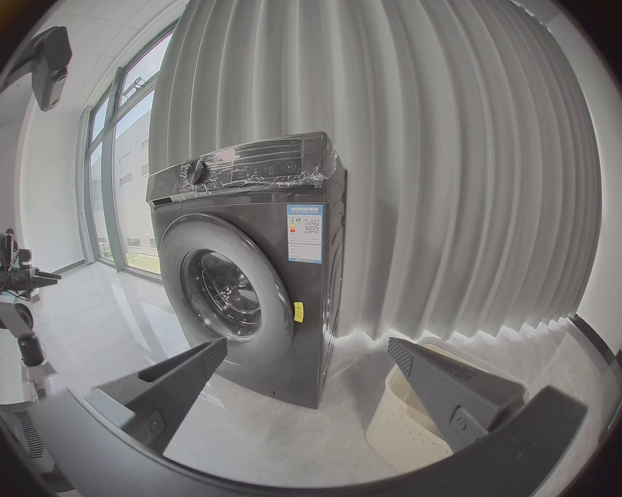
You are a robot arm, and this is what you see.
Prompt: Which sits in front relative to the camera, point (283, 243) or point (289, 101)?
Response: Point (283, 243).

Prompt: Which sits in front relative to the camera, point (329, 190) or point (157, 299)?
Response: Point (329, 190).

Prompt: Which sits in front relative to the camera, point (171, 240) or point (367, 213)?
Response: Point (171, 240).

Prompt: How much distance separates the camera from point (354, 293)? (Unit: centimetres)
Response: Around 81.1 cm.

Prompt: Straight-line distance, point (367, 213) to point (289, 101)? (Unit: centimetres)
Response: Around 62.4 cm.

